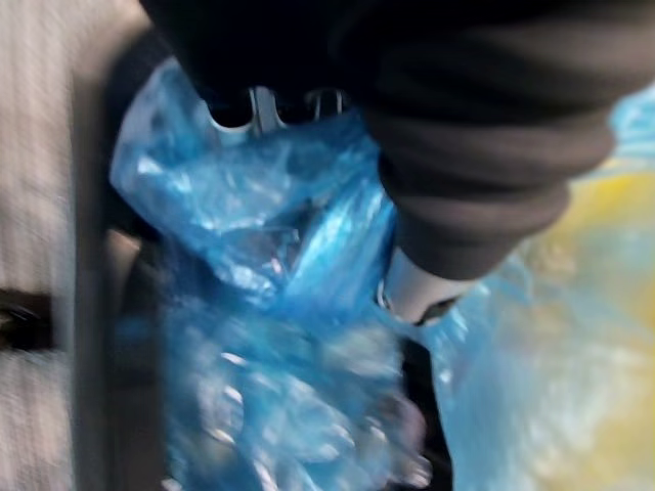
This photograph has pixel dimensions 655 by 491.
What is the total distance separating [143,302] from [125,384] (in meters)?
0.059

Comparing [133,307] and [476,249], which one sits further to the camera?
[133,307]

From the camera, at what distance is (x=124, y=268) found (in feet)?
0.544

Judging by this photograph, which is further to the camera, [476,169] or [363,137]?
[363,137]

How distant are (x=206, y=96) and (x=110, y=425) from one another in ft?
0.394

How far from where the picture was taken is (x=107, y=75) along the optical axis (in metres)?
0.127

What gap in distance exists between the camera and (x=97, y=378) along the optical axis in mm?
109

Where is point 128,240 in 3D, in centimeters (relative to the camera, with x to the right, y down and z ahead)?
(-10.8, -0.7, 16.0)

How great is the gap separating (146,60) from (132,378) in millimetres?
134

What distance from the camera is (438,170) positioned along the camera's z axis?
0.051 m

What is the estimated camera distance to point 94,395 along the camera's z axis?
0.106m

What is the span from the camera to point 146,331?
17.2 cm

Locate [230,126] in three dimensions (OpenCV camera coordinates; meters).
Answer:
(-0.038, -0.046, 0.112)

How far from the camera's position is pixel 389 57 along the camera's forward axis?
6.1 cm

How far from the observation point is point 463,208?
0.178ft

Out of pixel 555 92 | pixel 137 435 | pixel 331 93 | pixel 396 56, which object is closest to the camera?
pixel 555 92

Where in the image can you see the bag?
(255, 216)

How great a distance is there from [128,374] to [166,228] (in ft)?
0.208
